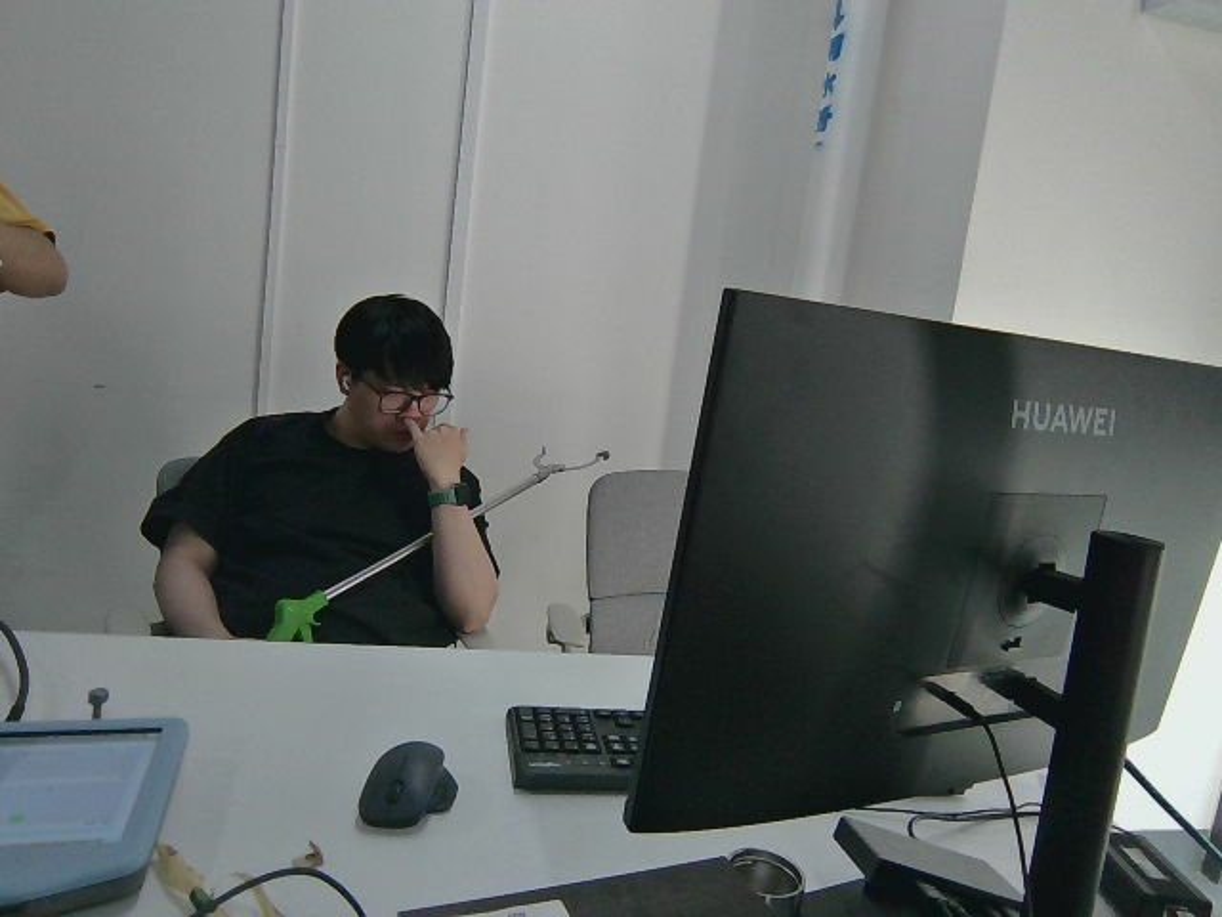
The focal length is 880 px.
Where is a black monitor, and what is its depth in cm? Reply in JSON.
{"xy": [892, 467], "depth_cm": 51.2}
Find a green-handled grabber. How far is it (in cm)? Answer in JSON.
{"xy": [294, 612], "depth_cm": 127.6}
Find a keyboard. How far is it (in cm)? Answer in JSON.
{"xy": [569, 749], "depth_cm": 83.1}
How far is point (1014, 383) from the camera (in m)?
0.54
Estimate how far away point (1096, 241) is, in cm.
177.0
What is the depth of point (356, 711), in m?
0.89
